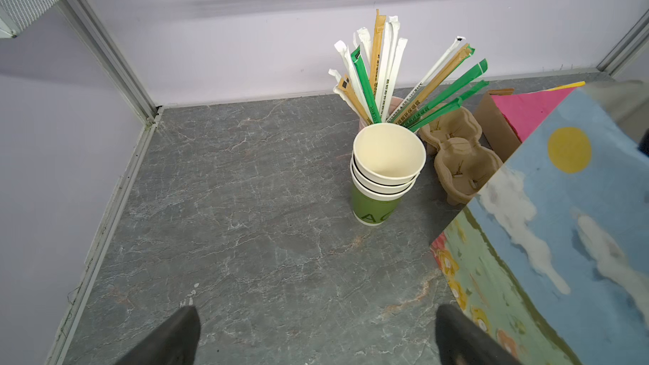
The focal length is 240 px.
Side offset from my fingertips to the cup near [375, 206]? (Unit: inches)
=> 3.6 in right.
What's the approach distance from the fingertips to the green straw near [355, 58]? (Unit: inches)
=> 9.5 in.
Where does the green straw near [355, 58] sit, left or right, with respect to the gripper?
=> Right.
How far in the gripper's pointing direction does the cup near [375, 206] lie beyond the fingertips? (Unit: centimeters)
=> 22.6 cm.
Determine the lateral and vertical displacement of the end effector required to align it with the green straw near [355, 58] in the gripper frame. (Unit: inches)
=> 2.1 in right / 3.4 in up.
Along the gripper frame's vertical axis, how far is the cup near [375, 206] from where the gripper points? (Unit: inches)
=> 3.5 in down.
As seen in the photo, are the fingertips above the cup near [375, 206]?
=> No.
